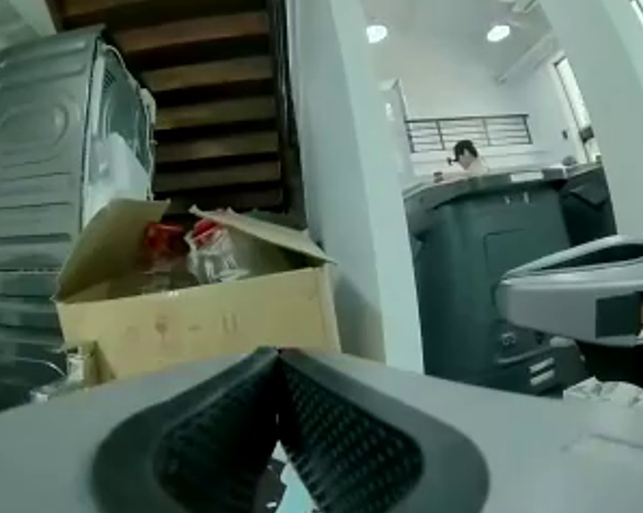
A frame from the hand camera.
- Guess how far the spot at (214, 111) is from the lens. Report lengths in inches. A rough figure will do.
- Its depth is about 72 in.
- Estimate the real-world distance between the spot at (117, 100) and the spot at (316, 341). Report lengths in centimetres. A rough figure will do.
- roughly 105 cm
